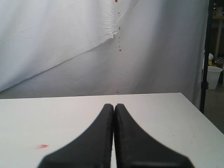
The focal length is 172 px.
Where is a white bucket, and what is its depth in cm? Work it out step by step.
Location: (213, 77)
Edges: (213, 89), (214, 66)
Size in the image = √((214 - 213)² + (89 - 66)²) = 23 px
Physical size ≈ 33.0 cm
Depth = focal length × physical size / size in the image = 172 × 33.0 / 23 = 246.8 cm
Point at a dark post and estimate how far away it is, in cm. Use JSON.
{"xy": [206, 52], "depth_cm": 93.6}
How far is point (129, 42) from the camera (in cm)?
93.3
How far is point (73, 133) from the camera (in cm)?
48.1
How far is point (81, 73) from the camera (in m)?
0.966
